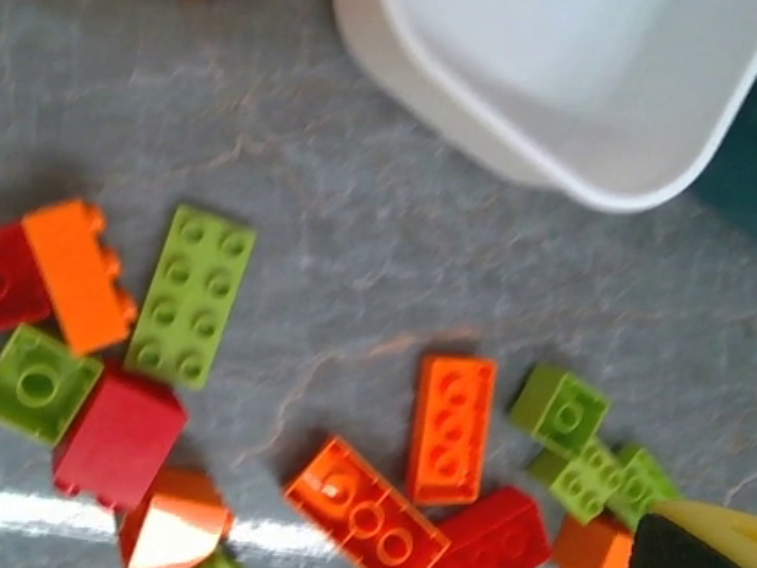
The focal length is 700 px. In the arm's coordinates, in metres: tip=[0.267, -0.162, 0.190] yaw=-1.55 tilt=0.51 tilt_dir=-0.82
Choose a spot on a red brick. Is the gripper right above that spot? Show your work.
Red brick: pixel (119, 434)
Where the gripper would land: (130, 323)
Error right in the image ≈ -0.009 m
Error up in the image ≈ -0.034 m
Image right, in the arm's axes = (cos(yaw), sin(yaw)) = (cos(-1.55), sin(-1.55)) = (0.021, -1.000)
Image up, in the arm's axes = (-sin(yaw), cos(yaw)) = (1.000, 0.021)
Move = error right · image right + error up · image up = -0.009 · (0.021, -1.000) + (-0.034) · (1.000, 0.021) = (-0.034, 0.008) m
Goal = tip + move = (0.267, -0.162) + (-0.034, 0.008) = (0.233, -0.154) m
Length of the move = √((-0.034)² + 0.008²) = 0.035 m
Lined up (within 0.02 m)? 0.035 ≥ 0.02, so no
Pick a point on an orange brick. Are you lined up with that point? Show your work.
Orange brick: pixel (374, 519)
Where the gripper would land: (130, 323)
Error right in the image ≈ 0.090 m
Error up in the image ≈ -0.085 m
Image right, in the arm's axes = (cos(yaw), sin(yaw)) = (cos(-1.55), sin(-1.55)) = (0.021, -1.000)
Image up, in the arm's axes = (-sin(yaw), cos(yaw)) = (1.000, 0.021)
Move = error right · image right + error up · image up = 0.090 · (0.021, -1.000) + (-0.085) · (1.000, 0.021) = (-0.083, -0.092) m
Goal = tip + move = (0.267, -0.162) + (-0.083, -0.092) = (0.184, -0.254) m
Length of the move = √((-0.083)² + (-0.092)²) = 0.124 m
Lined up (within 0.02 m)? 0.124 ≥ 0.02, so no
